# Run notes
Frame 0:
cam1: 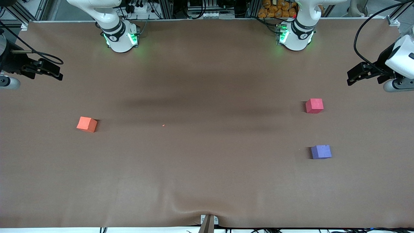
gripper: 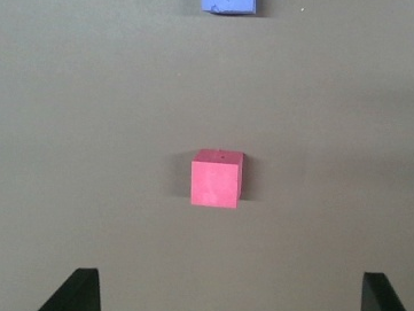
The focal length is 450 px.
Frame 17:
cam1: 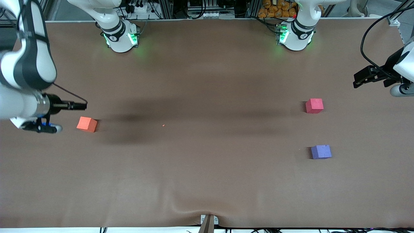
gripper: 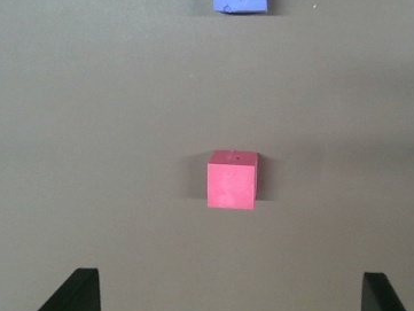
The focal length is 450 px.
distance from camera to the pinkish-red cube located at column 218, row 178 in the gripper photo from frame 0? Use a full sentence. The pinkish-red cube located at column 218, row 178 in the gripper photo from frame 0 is at a depth of 57.2 cm.
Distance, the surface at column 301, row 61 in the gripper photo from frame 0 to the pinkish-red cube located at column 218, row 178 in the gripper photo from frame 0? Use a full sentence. The distance of the surface at column 301, row 61 in the gripper photo from frame 0 from the pinkish-red cube located at column 218, row 178 in the gripper photo from frame 0 is about 18.8 cm.
